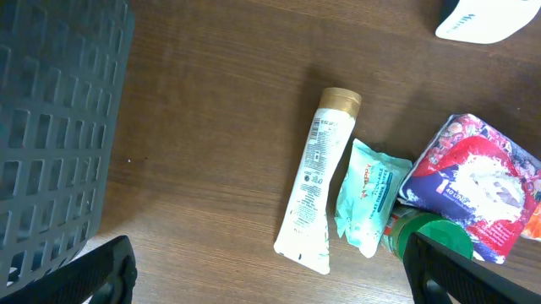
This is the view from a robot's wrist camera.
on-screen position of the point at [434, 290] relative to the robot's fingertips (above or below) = Below
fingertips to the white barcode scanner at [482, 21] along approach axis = 28.6 cm
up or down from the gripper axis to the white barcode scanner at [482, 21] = Up
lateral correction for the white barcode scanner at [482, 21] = Right
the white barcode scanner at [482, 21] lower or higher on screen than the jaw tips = Higher
